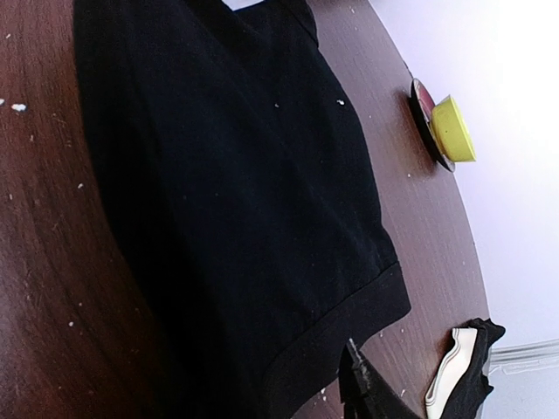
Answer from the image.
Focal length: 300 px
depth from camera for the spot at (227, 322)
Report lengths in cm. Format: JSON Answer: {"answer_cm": 9}
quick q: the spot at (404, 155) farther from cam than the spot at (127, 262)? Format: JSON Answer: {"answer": true}
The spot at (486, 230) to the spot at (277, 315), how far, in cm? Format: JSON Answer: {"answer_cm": 57}
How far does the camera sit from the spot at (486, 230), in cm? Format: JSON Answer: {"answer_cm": 51}
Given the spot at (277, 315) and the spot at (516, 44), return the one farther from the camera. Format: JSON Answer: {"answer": "spot at (516, 44)"}
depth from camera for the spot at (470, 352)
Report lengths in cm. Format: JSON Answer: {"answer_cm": 26}
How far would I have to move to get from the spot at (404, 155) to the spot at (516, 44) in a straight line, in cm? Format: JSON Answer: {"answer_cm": 38}
